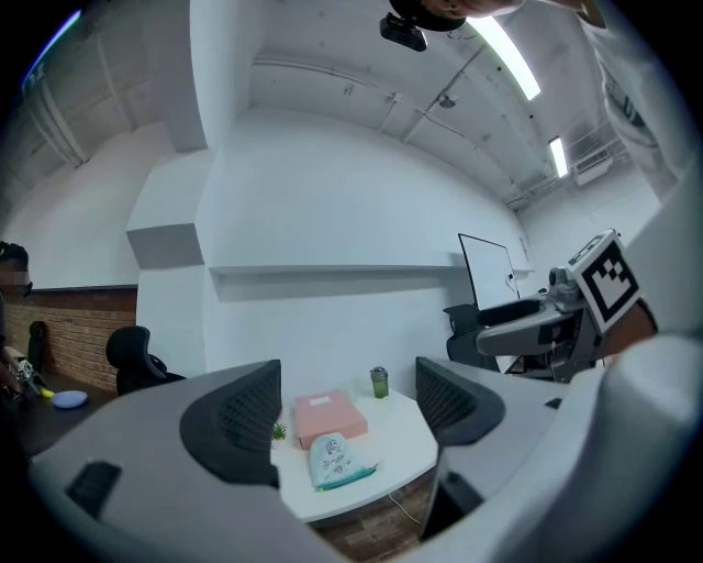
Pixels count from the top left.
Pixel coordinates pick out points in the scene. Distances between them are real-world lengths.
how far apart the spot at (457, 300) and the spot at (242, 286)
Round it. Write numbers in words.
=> One hundred seventy-six centimetres
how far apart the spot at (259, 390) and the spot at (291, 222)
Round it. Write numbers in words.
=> Ninety-three centimetres
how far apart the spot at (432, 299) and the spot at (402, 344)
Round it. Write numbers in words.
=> Forty-eight centimetres
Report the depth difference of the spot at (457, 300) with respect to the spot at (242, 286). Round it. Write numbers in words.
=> Sixty centimetres
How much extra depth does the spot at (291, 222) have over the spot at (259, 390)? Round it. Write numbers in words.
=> Eighty-one centimetres
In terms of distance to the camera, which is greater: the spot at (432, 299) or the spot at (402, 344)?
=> The spot at (432, 299)
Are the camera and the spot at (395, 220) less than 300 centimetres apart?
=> Yep
